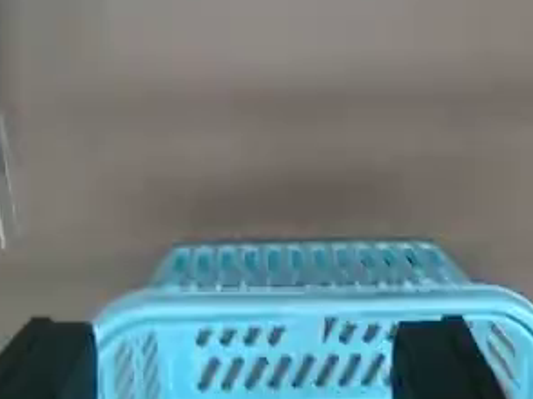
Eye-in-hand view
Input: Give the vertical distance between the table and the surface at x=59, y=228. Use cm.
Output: 0.0 centimetres
